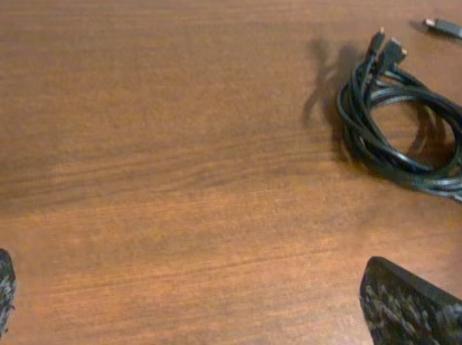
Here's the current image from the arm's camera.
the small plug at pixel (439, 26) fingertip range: 42.3 cm
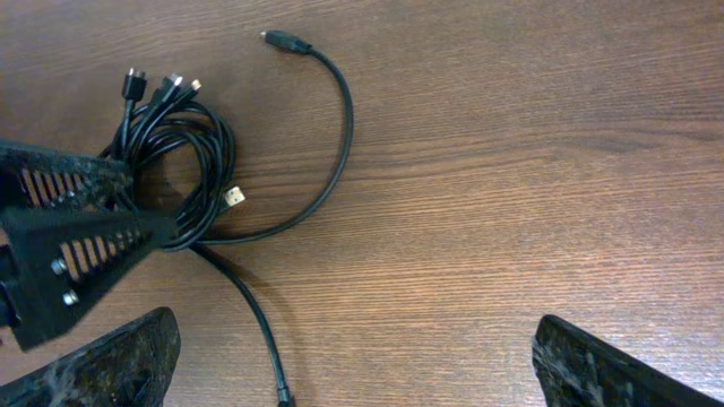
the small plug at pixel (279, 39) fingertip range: 29.4 cm
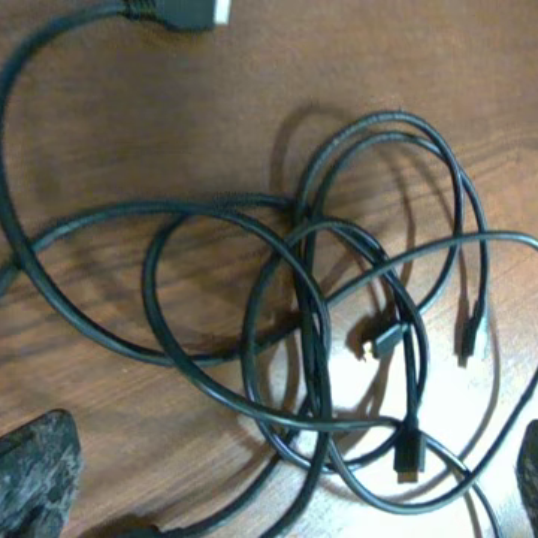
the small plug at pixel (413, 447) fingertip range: 17.1 cm
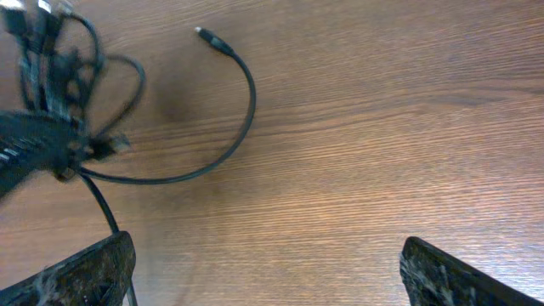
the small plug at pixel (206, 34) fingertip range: 31.1 cm
